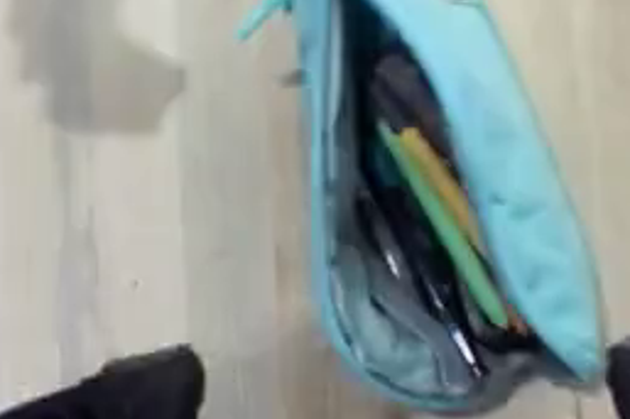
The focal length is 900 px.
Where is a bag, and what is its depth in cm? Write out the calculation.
Location: (513, 219)
Opposite edges: (310, 175), (533, 115)
Apparent span = √((533 − 310)² + (175 − 115)²) = 231 px
Real span ≈ 9.1 cm
Depth = focal length × real span / apparent span = 900 × 9.1 / 231 = 35.5 cm
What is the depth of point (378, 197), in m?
0.396
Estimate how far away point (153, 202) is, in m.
0.446
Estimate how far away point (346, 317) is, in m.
0.334
